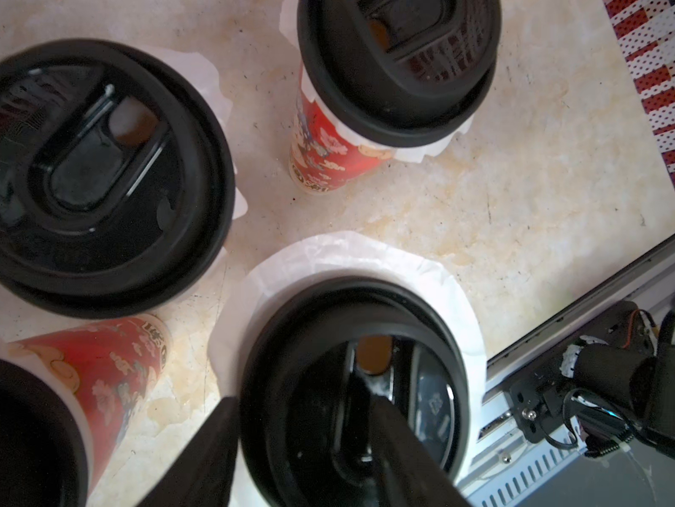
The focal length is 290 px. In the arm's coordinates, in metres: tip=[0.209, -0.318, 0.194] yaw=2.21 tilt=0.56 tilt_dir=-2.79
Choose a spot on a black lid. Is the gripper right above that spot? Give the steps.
Black lid: at (94, 215)
Spot straight below the gripper: (302, 411)
Error right in the picture ~ -0.065 m
Error up in the picture ~ 0.060 m
Picture right, in the arm's axes = (cos(yaw), sin(yaw)) = (cos(2.21), sin(2.21)) = (-0.597, 0.803)
Picture up, in the arm's axes = (-sin(yaw), cos(yaw)) = (-0.803, -0.597)
Move = error right * picture right + error up * picture up = -0.065 * (-0.597, 0.803) + 0.060 * (-0.803, -0.597) = (-0.009, -0.088) m
Target = tip + move = (0.209, -0.318) + (-0.009, -0.088) = (0.200, -0.406) m
Distance to move = sqrt((-0.009)**2 + (-0.088)**2) = 0.088 m
Lined up (within 0.02 m)? 0.088 >= 0.02, so no
